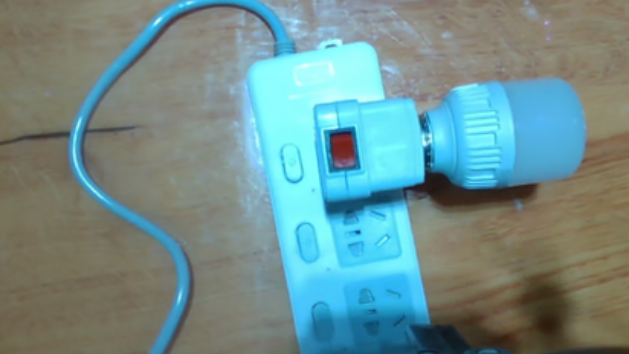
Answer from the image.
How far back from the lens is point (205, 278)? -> ~0.389m
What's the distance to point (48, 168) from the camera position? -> ~0.391m
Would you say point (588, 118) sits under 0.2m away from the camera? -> no
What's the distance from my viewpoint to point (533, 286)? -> ~0.389m
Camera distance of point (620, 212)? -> ~0.391m
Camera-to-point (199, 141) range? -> ~0.392m
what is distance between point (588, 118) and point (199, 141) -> ~0.221m
